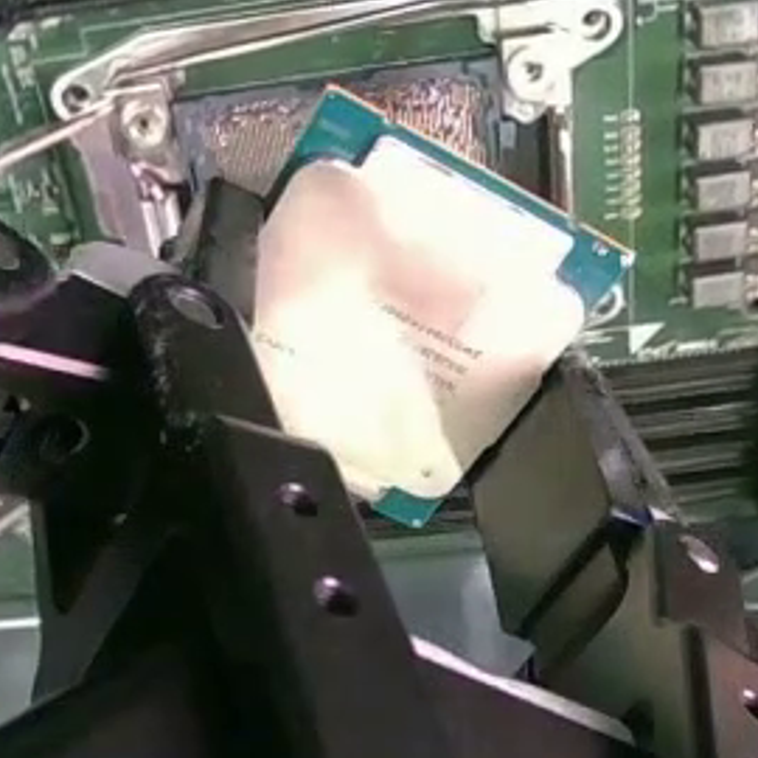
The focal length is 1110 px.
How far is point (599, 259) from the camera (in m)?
0.145
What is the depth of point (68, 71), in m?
0.204
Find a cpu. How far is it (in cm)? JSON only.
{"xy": [405, 327], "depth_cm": 14.5}
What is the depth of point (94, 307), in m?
0.116
